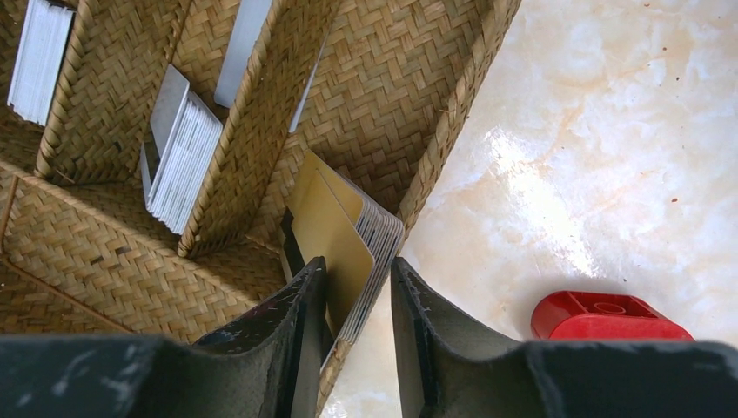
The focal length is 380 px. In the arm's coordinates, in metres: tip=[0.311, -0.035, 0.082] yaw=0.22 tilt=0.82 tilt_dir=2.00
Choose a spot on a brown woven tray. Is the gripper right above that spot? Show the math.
Brown woven tray: at (411, 48)
Spot straight below the gripper: (359, 263)
Gap right in the picture ≈ 0.013 m
Gap up in the picture ≈ 0.103 m
Picture right, in the arm's axes = (cos(yaw), sin(yaw)) = (cos(0.22), sin(0.22)) = (0.976, 0.218)
Picture up, in the arm's axes = (-sin(yaw), cos(yaw)) = (-0.218, 0.976)
Move = gap right * picture right + gap up * picture up = 0.013 * (0.976, 0.218) + 0.103 * (-0.218, 0.976) = (-0.010, 0.103) m
New position = tip + move = (0.311, -0.035) + (-0.010, 0.103) = (0.301, 0.068) m
Distance to move = sqrt((-0.010)^2 + 0.103^2) = 0.103 m
Lined up (within 0.02 m)? 0.103 >= 0.02, so no
